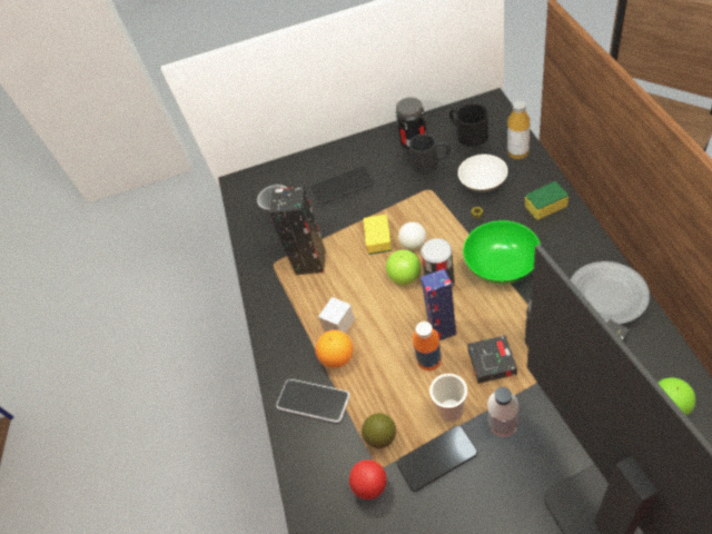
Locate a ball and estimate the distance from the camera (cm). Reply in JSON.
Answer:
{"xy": [378, 431], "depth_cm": 118.4}

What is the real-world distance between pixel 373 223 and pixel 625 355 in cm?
86.1

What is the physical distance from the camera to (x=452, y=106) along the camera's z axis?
71.58 inches

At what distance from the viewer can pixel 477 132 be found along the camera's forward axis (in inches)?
65.44

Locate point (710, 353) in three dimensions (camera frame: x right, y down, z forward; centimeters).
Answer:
(82.3, 20.0, 145.0)

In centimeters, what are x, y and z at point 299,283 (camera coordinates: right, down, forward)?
(-13.4, 3.8, 151.7)

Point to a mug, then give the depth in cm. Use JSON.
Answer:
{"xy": [471, 131], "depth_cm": 165.9}

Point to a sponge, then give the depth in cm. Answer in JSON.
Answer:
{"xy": [377, 235], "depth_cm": 151.5}

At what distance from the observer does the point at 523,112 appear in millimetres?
1546

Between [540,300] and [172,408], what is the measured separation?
70.49 inches

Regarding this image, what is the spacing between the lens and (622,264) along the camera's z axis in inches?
54.64

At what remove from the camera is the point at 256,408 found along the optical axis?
2.320 metres

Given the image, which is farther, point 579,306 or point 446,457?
point 446,457

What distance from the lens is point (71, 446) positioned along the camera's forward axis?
2.363 m

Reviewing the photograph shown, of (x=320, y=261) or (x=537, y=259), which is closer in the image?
(x=537, y=259)

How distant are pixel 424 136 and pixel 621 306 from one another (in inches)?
25.90

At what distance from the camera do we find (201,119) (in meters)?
1.655

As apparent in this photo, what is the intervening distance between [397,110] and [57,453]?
1.766 metres

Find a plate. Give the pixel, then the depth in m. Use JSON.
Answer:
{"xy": [613, 290], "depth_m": 1.346}

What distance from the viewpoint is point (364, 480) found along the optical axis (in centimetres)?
113.4

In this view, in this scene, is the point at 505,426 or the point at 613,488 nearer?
the point at 613,488
